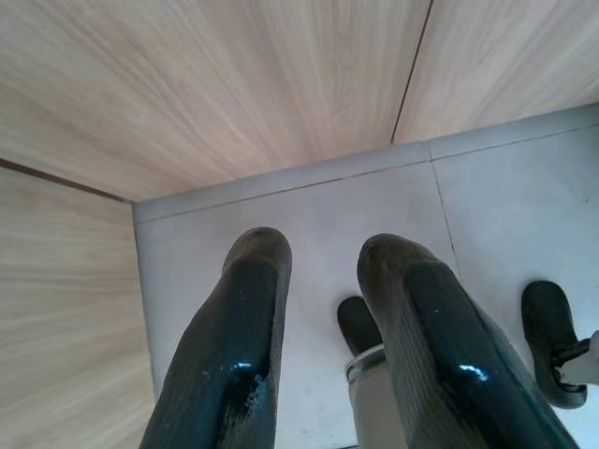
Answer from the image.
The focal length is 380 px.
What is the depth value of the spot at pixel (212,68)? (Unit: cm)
32.7 cm

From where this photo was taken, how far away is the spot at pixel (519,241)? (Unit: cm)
63.8 cm

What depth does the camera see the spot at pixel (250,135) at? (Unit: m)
0.492 m

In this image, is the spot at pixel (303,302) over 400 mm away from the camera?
yes

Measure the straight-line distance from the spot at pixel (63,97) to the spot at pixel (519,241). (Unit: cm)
67.0 cm

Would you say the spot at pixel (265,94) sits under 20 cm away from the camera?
no

